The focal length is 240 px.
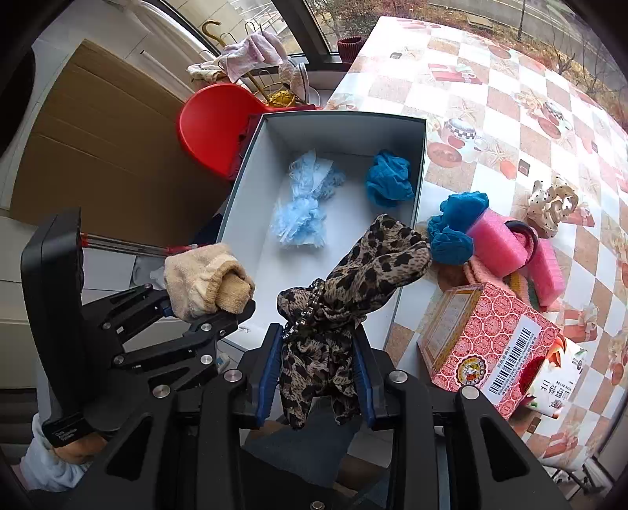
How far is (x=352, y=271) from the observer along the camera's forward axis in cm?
10.5

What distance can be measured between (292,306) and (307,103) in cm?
114.8

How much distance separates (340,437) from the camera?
36.6 cm

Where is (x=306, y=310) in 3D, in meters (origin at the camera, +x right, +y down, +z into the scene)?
(-0.005, 0.019, 0.109)

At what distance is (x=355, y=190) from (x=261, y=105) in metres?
0.634

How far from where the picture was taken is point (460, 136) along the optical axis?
10.68 inches

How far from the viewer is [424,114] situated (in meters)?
0.292

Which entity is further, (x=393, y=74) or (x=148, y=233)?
(x=148, y=233)

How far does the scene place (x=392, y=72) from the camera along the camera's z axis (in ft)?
1.019

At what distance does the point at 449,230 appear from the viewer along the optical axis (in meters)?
0.219

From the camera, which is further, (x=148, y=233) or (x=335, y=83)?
(x=335, y=83)

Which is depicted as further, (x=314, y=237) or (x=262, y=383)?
(x=314, y=237)

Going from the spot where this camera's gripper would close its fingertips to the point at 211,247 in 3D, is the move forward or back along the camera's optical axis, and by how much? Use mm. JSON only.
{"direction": "forward", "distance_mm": 39}

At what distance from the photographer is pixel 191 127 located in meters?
0.551

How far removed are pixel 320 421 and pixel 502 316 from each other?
1.264ft

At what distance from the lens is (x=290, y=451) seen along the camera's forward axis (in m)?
0.276

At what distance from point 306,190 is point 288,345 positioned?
230 mm

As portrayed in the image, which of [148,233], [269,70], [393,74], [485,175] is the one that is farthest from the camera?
[269,70]

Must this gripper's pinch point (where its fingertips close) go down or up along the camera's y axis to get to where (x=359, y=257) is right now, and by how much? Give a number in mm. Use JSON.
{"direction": "up", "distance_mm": 42}

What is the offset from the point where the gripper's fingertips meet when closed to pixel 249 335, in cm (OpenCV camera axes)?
(-8.6, 4.9, 16.1)

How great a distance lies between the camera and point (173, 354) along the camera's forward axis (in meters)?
0.115

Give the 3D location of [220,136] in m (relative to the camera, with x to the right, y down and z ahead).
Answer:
(-0.303, -0.418, 0.642)

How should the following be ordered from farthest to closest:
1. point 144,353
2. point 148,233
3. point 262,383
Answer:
point 148,233, point 144,353, point 262,383

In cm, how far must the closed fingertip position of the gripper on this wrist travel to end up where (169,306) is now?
11.7

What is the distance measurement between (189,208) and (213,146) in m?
0.386

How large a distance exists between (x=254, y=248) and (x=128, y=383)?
0.261m

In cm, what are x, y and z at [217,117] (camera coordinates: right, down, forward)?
(-31.1, -47.4, 60.5)
